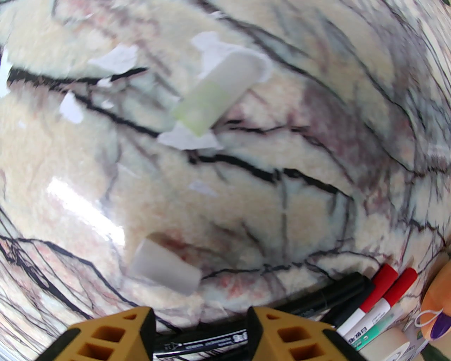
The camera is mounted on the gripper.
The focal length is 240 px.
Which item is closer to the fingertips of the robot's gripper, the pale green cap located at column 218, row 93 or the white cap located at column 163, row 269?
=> the white cap
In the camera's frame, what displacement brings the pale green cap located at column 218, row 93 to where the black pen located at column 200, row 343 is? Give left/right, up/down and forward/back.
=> left 1 cm, down 13 cm, forward 2 cm
